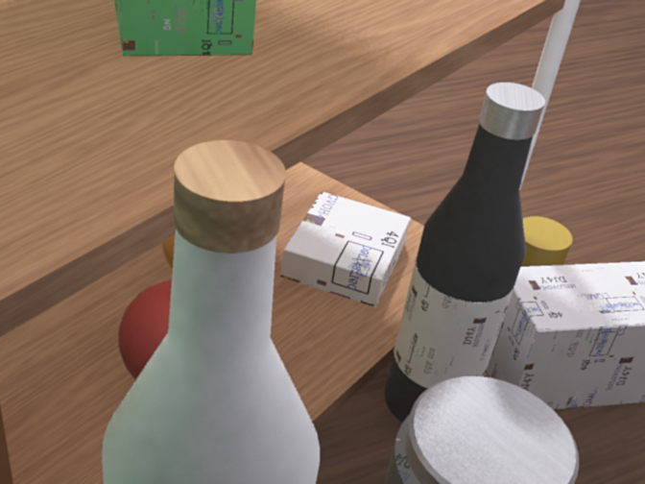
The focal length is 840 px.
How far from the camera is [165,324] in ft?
1.621

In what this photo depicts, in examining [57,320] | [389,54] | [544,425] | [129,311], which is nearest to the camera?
[544,425]

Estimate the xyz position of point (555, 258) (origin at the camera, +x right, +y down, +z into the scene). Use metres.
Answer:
(0.178, 0.013, 0.657)

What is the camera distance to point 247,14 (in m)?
0.402

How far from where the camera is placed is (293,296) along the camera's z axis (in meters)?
0.624

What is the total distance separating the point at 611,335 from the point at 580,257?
0.192m

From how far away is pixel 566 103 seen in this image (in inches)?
38.06

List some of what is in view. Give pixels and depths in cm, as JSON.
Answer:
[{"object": "bottle", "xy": [467, 255], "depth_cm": 47.1}, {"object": "box", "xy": [597, 334], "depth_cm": 54.6}]

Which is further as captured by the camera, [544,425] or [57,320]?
[57,320]

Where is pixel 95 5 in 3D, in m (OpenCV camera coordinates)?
(-0.120, -0.126, 0.443)

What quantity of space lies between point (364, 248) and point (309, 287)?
5.1cm

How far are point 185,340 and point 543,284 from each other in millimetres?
373

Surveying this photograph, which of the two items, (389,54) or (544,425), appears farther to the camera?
(389,54)

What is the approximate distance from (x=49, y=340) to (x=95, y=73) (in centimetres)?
24.0

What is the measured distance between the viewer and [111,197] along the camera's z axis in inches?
12.13

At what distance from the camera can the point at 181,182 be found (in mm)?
218

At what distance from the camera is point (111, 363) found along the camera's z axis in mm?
549

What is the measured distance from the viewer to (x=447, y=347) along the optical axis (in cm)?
50.9
